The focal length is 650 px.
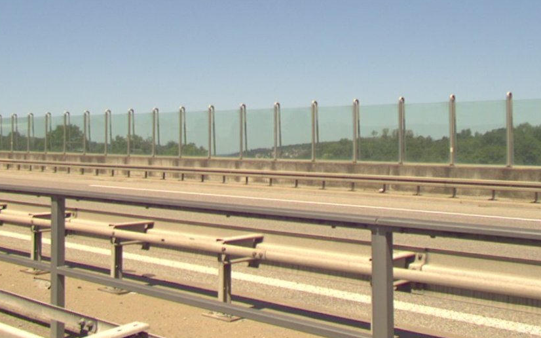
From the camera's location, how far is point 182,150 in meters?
32.3

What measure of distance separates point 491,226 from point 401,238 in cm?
379

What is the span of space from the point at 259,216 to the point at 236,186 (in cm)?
1355

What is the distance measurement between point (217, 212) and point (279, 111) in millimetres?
12983

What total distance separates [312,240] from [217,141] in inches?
819

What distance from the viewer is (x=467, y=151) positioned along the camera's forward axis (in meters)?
24.0

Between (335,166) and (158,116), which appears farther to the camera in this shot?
(158,116)

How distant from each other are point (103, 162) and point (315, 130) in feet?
46.8

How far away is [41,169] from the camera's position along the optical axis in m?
39.9

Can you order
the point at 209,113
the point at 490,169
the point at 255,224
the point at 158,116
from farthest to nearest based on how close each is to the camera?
1. the point at 158,116
2. the point at 209,113
3. the point at 490,169
4. the point at 255,224

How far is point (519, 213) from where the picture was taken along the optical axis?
757 inches

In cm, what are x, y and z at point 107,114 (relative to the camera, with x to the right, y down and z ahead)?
(-915, -296, 3590)

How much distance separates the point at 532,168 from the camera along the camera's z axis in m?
22.5

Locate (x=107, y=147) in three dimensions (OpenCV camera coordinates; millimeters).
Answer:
(-9143, -1163, 35952)

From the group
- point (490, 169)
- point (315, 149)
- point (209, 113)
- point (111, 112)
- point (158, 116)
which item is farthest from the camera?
point (111, 112)

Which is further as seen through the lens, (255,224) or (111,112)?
(111,112)

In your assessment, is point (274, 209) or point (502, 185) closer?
point (274, 209)

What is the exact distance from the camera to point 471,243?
457 inches

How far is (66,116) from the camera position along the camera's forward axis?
126 feet

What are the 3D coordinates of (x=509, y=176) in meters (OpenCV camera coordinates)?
(8.03, 0.21, 22.88)

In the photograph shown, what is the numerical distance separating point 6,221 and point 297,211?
10921 mm

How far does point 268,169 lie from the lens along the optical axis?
29.1 metres

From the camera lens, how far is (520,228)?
14458 millimetres
